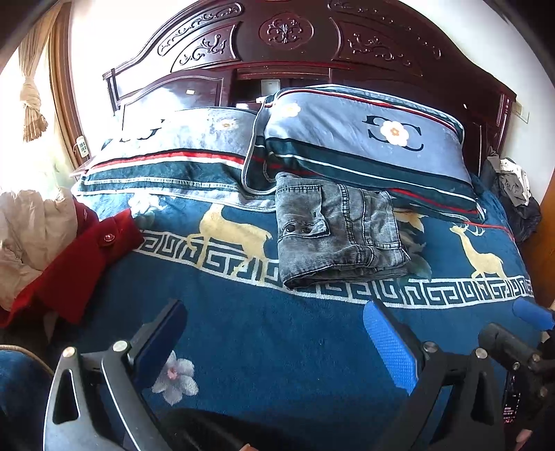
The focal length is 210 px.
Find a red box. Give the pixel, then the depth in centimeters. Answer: This photo doesn't show any red box.
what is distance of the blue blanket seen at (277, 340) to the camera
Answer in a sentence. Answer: Along the camera's viewing axis, the blue blanket seen at (277, 340) is 24.3 cm out.
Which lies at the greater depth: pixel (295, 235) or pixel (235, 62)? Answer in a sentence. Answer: Ranking pixel (295, 235) and pixel (235, 62) by depth, the farther comes out as pixel (235, 62).
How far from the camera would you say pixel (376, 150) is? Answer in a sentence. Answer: Seen from the camera, pixel (376, 150) lies at a depth of 46.3 cm.
